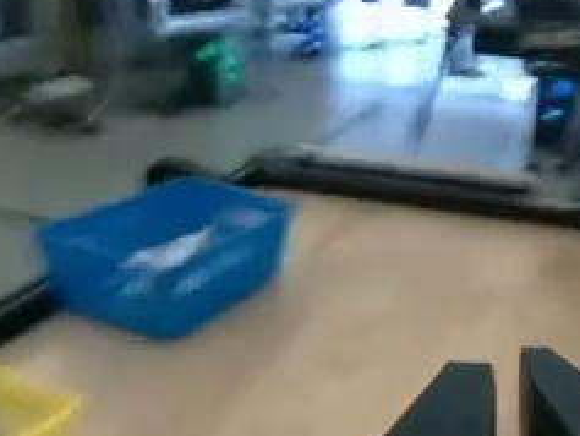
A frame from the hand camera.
Measured in 3D, the distance from the spot at (x=250, y=23) to the spot at (x=126, y=199) is four hundred fourteen centimetres.
The camera is separated from the spot at (x=126, y=199) by sixty-one centimetres.
The vector from the spot at (x=241, y=135) to the spot at (x=104, y=33) has a length of one hundred thirteen centimetres.
The spot at (x=104, y=33) is at a depth of four hundred seventy-three centimetres.
Looking at the spot at (x=241, y=135) and the spot at (x=72, y=388), the one further back is the spot at (x=241, y=135).
The 3D distance between the spot at (x=241, y=52) and the spot at (x=72, y=388) comes to four hundred thirty-four centimetres.
The camera is separated from the spot at (x=250, y=23) by four hundred sixty centimetres.
The distance between the lens and the spot at (x=241, y=52) is four hundred sixty-six centimetres.
